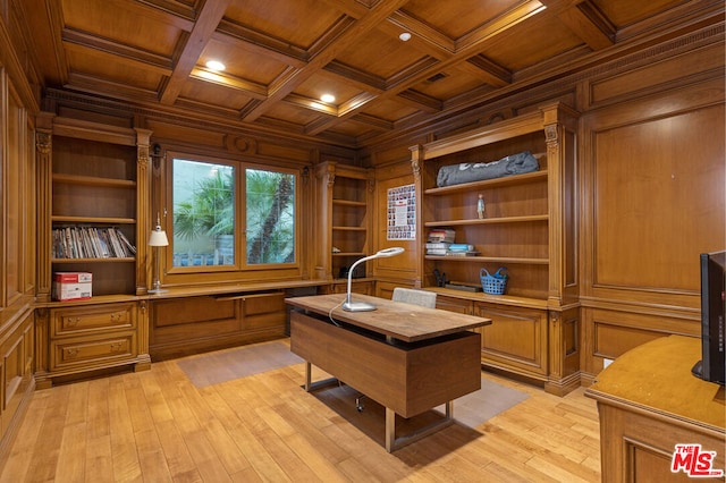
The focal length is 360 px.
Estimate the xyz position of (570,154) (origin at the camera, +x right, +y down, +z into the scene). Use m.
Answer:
(1.81, -0.76, 3.18)

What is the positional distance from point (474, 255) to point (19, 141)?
4037 mm

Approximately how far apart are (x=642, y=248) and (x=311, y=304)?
104 inches

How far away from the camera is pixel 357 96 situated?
392 cm

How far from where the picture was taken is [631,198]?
9.51 feet

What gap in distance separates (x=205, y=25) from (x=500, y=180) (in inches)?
110

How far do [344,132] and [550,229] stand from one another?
10.2 feet

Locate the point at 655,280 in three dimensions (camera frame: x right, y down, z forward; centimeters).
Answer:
(223, 30, 278)

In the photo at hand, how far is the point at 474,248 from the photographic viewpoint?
4.02 metres

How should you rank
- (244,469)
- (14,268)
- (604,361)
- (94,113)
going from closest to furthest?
(244,469) < (14,268) < (604,361) < (94,113)

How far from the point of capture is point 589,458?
2115 mm

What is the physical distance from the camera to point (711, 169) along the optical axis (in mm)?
2533

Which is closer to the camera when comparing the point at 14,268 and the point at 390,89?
the point at 14,268

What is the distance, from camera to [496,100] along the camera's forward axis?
3.73 m

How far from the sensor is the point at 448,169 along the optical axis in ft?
13.4

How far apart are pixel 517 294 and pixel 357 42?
9.05ft

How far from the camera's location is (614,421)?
115cm

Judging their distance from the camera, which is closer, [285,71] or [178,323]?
[285,71]

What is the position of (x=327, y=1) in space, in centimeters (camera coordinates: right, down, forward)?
(-22, -151, 228)

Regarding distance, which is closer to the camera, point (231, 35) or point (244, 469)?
point (244, 469)

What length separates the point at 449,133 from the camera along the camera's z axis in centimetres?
427

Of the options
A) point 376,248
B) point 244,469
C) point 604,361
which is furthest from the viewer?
point 376,248

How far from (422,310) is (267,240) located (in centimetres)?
279
